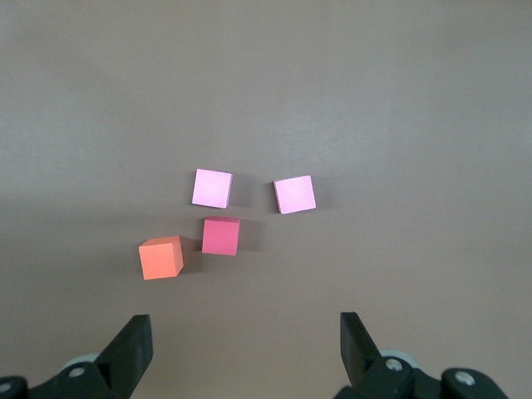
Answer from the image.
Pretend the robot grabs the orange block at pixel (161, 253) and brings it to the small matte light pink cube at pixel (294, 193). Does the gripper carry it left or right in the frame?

right

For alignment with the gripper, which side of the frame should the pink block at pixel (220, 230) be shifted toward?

right

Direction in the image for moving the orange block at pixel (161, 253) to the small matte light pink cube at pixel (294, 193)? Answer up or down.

up

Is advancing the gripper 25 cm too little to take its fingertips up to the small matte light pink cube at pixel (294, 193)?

yes

